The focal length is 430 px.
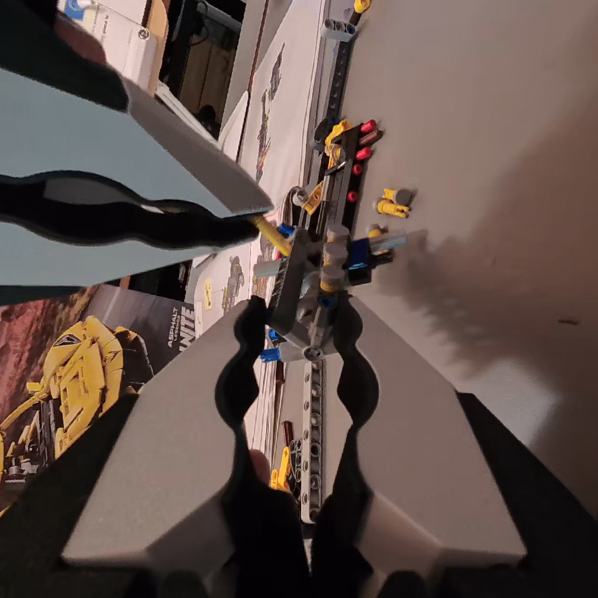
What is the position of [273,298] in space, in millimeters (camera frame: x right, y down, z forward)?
(-9, 1, 150)

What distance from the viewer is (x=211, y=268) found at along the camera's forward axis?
0.440 m

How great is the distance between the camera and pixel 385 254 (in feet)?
0.576

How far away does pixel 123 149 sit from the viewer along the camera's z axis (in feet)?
0.375

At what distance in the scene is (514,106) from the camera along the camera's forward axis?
162 millimetres

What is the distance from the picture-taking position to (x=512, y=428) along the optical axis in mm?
124

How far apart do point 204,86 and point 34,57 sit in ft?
12.423

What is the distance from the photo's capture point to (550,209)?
13.5 centimetres

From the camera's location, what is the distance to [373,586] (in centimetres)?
14.7

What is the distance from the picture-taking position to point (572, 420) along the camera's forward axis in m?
0.109

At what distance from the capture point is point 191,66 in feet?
10.424

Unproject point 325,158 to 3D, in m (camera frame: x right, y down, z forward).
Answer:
(0.017, -0.088, 0.293)

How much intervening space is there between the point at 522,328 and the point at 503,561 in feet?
0.286

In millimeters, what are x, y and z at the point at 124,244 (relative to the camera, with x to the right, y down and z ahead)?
(-53, -15, 134)
